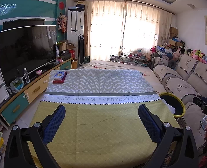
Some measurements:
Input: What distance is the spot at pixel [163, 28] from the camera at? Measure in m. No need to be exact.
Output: about 2.18 metres
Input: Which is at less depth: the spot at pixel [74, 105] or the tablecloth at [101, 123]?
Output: the tablecloth at [101, 123]
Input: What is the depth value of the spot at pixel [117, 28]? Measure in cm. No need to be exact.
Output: about 257 centimetres
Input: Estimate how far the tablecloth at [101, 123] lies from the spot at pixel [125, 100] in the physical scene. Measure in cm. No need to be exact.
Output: about 17 centimetres
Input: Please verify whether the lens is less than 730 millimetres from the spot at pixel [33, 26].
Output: nope
